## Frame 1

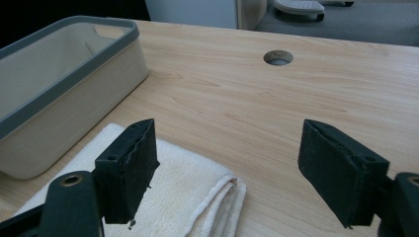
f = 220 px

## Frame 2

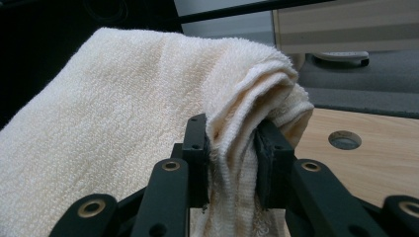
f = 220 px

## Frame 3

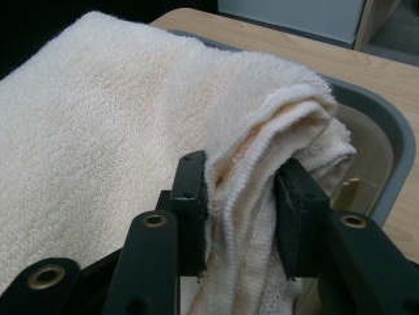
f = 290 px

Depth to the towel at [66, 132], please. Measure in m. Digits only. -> 0.101
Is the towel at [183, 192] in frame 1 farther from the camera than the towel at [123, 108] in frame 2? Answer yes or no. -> Yes.
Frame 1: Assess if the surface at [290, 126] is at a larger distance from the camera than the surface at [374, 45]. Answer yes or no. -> No.
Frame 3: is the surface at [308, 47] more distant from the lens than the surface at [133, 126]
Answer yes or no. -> Yes.
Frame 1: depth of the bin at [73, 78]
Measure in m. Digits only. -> 0.256
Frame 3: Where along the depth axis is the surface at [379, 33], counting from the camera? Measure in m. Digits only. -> 1.329
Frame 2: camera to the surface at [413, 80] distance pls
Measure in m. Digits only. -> 1.301
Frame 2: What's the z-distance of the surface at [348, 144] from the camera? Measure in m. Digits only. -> 0.362
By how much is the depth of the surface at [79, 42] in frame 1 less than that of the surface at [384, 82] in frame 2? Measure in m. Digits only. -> 0.939
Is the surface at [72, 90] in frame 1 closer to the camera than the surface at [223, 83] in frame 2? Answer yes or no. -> No.
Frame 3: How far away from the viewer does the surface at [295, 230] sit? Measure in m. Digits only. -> 0.074
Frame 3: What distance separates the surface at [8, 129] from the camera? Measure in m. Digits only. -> 0.109
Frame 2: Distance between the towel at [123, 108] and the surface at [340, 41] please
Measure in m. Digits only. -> 1.394
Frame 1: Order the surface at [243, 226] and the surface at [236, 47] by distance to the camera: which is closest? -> surface at [243, 226]
